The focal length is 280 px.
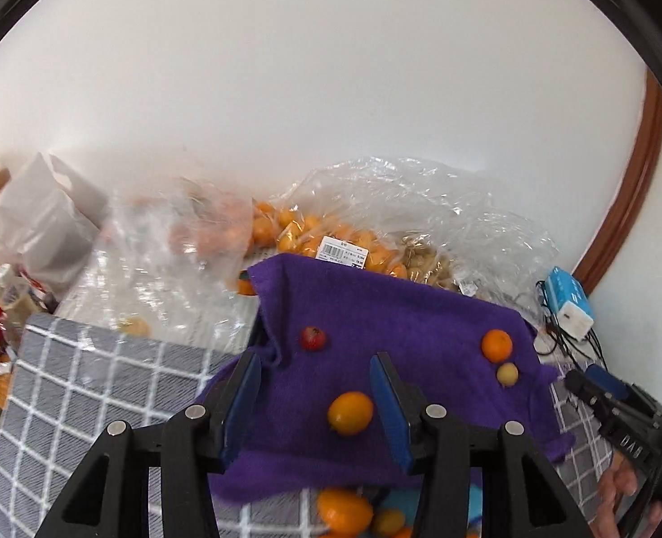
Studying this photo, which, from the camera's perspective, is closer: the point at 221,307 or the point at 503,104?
the point at 221,307

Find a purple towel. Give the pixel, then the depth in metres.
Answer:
(409, 326), 0.294 metres

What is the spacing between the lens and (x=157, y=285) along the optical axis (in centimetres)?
22.1

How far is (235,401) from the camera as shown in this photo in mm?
77

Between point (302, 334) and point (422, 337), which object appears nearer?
point (302, 334)

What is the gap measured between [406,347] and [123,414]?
0.270m

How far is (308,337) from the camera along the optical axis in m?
0.233

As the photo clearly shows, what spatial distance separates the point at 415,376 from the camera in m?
0.243

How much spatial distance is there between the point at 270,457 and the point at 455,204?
11.59 inches

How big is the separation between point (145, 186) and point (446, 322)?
1.249 ft

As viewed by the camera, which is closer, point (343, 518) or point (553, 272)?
point (343, 518)

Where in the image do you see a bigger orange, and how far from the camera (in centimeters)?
(497, 344), 26.9 centimeters

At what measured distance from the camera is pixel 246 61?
27.1 cm

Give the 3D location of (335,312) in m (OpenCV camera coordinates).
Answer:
(0.005, 0.045, 0.282)

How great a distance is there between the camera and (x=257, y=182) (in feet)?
1.245

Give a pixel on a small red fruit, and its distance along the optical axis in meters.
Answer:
(313, 338), 0.233 meters

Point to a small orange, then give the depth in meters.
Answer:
(350, 412), 0.177 meters

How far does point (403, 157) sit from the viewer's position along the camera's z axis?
350mm

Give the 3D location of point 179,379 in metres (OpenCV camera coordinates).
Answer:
(-0.122, 0.088, 0.186)

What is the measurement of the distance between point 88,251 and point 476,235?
24.21 inches

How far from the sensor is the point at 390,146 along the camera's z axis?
1.165ft

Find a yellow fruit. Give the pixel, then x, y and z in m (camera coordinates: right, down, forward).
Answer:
(507,374), at (0.198, 0.111, 0.245)
